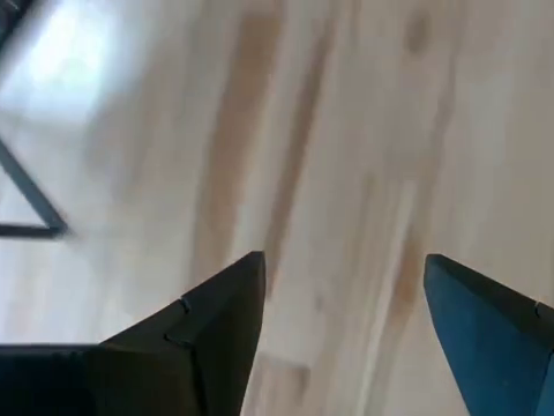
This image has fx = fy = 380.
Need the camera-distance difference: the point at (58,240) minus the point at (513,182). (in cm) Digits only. 12.9
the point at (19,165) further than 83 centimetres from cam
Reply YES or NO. NO
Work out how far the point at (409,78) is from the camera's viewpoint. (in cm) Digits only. 27.3
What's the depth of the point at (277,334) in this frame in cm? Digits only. 28.8
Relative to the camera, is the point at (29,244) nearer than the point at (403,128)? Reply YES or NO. NO
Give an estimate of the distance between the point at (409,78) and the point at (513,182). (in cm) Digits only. 10.6
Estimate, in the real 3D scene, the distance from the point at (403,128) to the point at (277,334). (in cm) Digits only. 18.3
